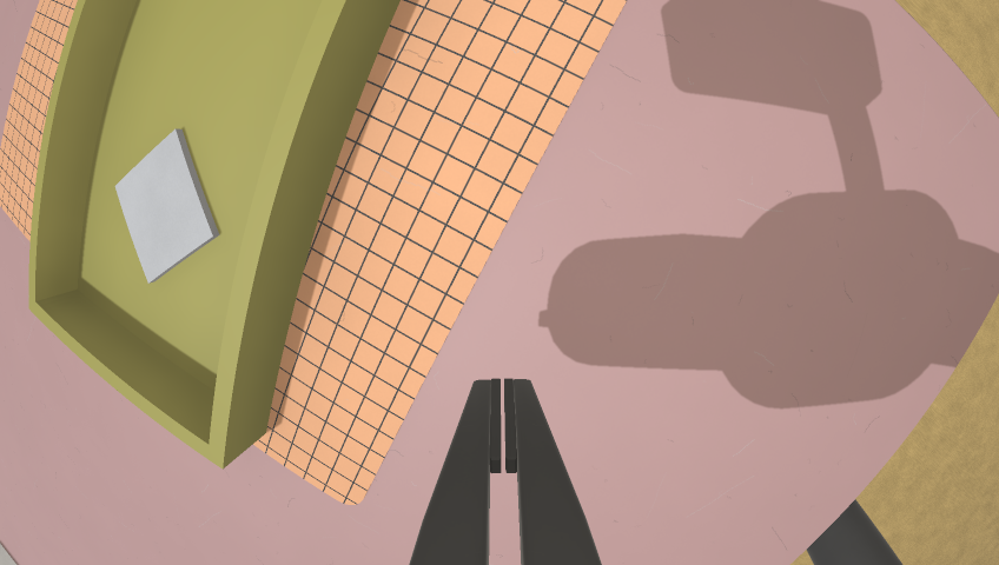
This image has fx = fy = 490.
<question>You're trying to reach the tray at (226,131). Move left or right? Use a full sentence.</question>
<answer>To bring the tool in line with the tray at (226,131), nudge it left.</answer>
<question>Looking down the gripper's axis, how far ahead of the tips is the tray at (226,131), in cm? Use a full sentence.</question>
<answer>The tray at (226,131) lies ahead of the gripper tips, along the gripper axis, by 6.3cm.</answer>
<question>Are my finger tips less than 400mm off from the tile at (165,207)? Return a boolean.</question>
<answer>true</answer>
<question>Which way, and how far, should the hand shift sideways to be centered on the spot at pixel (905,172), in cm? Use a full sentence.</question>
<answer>The lateral shift required before the jaws line up with the spot at pixel (905,172) is 14.3cm right.</answer>
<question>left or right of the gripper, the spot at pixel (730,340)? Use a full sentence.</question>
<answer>Relative to my fingers, the spot at pixel (730,340) is on my right.</answer>
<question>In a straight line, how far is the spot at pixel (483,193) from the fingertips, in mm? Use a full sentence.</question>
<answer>The separation between the fingertips and the spot at pixel (483,193) measures 62mm.</answer>
